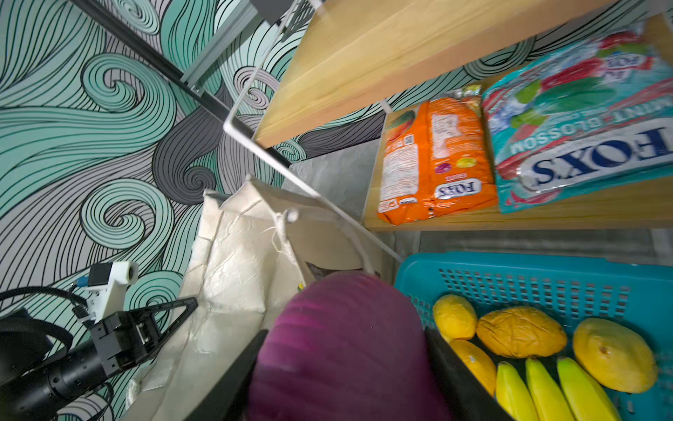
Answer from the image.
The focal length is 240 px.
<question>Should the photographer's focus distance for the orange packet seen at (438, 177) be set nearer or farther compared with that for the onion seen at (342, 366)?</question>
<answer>farther</answer>
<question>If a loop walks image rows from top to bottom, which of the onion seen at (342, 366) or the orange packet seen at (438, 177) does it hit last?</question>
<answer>the onion</answer>
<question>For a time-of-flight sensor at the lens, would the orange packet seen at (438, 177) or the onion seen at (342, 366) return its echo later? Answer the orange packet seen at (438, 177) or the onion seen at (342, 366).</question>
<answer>the orange packet</answer>
